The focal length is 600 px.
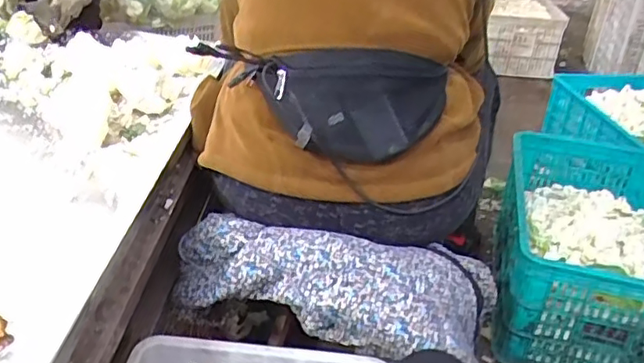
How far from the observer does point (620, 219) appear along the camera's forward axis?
1.183 metres

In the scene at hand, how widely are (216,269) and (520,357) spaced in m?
0.651

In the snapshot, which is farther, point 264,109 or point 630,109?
point 630,109

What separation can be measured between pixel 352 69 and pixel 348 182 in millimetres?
171

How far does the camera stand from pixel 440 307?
0.760m

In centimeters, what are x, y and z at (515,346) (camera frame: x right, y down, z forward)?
(37.1, 31.7, 115.5)

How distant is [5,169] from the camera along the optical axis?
106.3 centimetres

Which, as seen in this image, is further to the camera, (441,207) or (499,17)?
(499,17)

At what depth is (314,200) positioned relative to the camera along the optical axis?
0.855 m

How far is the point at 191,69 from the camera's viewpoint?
1401 millimetres

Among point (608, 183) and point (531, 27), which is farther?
point (531, 27)

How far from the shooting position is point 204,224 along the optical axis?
90.3cm

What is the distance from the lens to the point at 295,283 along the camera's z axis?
2.578 feet

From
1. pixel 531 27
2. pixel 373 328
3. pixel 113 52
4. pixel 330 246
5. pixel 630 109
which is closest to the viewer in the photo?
pixel 373 328

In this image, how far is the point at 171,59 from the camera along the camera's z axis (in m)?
1.410

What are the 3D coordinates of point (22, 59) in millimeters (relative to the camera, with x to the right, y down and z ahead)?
(-703, -285, 1412)

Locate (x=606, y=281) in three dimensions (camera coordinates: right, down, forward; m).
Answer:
(0.490, 0.171, 1.034)

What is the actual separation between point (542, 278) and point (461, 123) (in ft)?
1.222

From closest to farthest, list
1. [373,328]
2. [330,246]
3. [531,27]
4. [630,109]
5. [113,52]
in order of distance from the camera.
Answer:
[373,328], [330,246], [113,52], [630,109], [531,27]

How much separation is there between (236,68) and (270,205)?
21.1cm

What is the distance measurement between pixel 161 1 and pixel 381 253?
176.2cm

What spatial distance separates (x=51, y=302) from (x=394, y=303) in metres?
0.406

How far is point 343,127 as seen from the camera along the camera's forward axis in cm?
77.4
